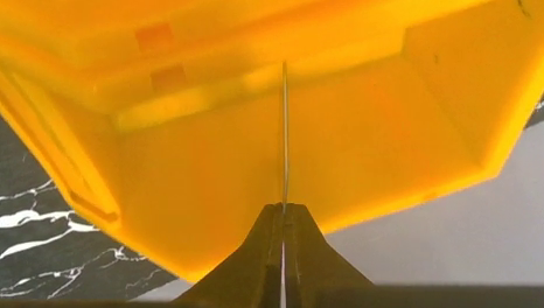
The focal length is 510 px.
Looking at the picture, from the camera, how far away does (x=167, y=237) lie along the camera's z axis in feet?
0.668

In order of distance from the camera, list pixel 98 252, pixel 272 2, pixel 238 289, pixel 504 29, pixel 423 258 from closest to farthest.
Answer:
pixel 238 289 → pixel 272 2 → pixel 504 29 → pixel 98 252 → pixel 423 258

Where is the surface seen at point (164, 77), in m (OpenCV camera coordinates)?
(-0.023, -0.016, 0.107)

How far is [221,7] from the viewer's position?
99 mm

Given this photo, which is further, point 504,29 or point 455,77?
point 455,77

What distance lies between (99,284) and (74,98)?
27.1 centimetres

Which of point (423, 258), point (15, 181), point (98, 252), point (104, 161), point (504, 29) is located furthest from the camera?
point (423, 258)

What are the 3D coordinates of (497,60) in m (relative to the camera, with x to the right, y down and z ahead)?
(0.081, -0.034, 0.177)

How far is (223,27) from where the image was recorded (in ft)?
0.338

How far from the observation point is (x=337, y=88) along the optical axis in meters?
0.235

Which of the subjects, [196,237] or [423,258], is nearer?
[196,237]

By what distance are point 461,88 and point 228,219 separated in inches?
4.32

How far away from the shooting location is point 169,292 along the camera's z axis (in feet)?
1.258

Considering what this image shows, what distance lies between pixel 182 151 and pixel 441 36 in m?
0.122

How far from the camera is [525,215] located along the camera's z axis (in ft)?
1.210

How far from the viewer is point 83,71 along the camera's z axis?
0.103m

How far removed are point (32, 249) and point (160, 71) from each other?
0.226 m

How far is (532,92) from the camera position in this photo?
170 millimetres

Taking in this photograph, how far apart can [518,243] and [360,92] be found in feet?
0.687

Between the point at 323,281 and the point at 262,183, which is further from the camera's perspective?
the point at 262,183

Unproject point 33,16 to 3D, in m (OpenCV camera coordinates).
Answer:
(-0.047, -0.027, 0.102)

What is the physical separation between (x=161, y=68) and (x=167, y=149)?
0.123m

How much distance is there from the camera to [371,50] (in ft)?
0.780
